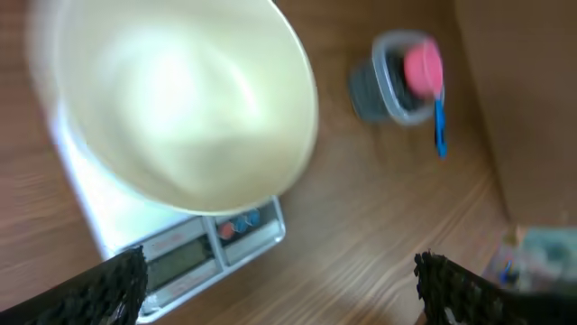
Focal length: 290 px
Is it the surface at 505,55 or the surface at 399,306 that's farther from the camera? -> The surface at 505,55
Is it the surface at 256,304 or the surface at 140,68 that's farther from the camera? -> The surface at 256,304
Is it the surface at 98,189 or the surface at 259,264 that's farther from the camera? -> The surface at 259,264
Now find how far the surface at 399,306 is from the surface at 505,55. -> 662 mm
